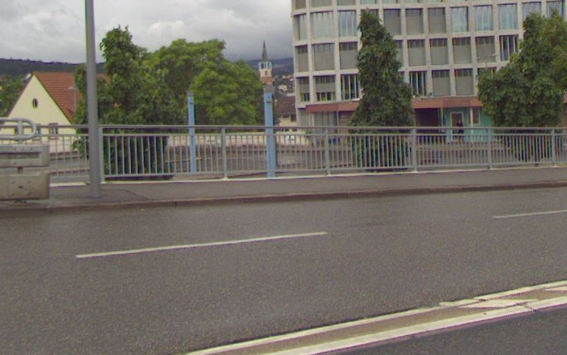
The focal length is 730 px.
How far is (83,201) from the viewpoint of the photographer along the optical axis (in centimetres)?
1055

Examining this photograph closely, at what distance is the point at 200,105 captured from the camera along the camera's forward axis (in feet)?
200

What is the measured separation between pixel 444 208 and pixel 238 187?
139 inches

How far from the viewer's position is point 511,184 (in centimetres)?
1468

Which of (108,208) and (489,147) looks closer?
(108,208)

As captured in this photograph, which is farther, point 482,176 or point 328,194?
point 482,176

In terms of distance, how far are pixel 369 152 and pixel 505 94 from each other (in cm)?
511

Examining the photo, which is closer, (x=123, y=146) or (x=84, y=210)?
(x=84, y=210)

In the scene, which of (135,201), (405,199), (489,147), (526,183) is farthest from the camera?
(489,147)

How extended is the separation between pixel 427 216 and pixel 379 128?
21.7ft

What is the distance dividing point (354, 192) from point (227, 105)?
4431cm

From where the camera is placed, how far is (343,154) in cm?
1592

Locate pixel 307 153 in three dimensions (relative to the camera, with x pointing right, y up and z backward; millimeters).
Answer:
(502, 517, -15478)

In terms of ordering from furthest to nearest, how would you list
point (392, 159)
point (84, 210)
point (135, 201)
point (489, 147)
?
point (489, 147) → point (392, 159) → point (135, 201) → point (84, 210)

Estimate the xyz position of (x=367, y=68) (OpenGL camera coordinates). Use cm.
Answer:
(198, 247, -1699)

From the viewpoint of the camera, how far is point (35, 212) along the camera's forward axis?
33.6 feet

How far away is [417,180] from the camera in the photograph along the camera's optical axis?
1412 centimetres

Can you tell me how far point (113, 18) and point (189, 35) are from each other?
4648 cm

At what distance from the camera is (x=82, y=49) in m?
10.9

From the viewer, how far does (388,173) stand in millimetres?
15341

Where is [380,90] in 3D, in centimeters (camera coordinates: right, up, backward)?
(235, 204, -1757)

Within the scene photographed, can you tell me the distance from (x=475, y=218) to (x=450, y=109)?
149ft

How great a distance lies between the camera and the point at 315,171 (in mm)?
15133
